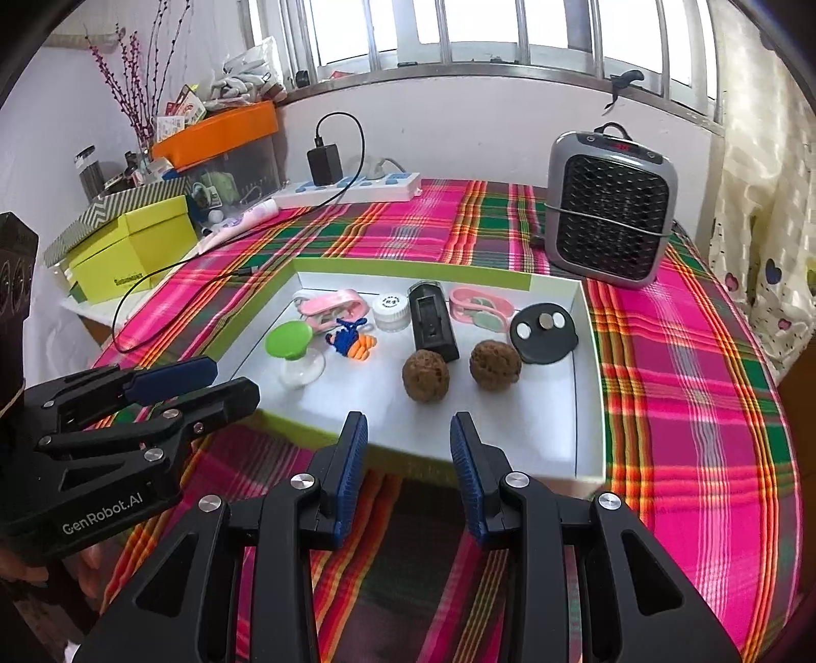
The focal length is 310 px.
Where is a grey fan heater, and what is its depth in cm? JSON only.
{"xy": [610, 208], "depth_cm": 19.5}
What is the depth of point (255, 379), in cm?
20.8
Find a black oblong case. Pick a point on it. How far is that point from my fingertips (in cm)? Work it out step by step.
Where the fingertips would meet: at (408, 428), depth ~ 12.9 cm
Black oblong case: at (432, 327), depth ~ 19.6 cm
Ahead = object depth - fingertip depth = 19.6 - 12.9 = 6.7 cm
Right of the fingertips ~ 1.6 cm
Down from the fingertips ~ -4.6 cm
Distance = sqrt(ahead**2 + right**2 + down**2) = sqrt(6.7**2 + 1.6**2 + (-4.6)**2) = 8.3 cm
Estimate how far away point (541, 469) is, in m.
0.14
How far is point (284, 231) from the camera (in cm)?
40.0
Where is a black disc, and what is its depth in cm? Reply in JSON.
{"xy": [544, 332], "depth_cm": 18.6}
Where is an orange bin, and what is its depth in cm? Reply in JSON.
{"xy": [220, 130], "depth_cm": 38.8}
